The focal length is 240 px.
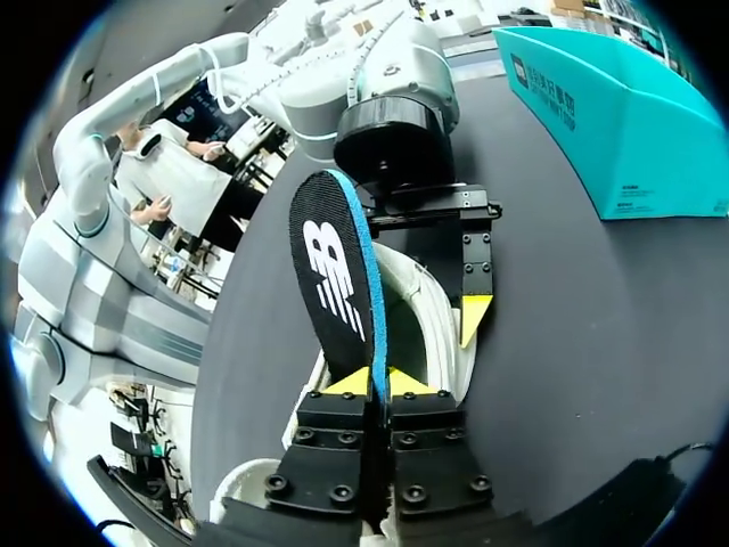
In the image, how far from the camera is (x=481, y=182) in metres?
0.242

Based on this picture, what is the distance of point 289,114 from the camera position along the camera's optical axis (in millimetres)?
231

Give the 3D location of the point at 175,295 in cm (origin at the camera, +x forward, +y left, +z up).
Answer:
(60.1, 70.3, -5.1)

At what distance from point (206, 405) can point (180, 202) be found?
107.4 centimetres

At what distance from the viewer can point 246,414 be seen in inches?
10.18

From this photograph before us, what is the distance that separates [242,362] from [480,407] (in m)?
0.329

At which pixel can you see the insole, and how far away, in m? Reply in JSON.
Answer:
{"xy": [337, 274], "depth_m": 0.113}

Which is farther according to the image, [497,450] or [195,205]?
[195,205]

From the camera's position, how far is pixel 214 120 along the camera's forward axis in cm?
156.9

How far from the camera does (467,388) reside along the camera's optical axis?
15.9cm

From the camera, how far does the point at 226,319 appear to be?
0.391 m

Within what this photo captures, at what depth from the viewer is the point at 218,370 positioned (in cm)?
33.6

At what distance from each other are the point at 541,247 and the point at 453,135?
0.238 metres

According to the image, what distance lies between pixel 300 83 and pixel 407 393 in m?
0.298

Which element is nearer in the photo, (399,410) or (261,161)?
(399,410)

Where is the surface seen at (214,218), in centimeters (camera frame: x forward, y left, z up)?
(102.1, 87.8, 33.2)

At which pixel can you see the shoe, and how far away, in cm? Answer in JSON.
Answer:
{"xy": [428, 309], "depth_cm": 12.5}

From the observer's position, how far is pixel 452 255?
220 mm
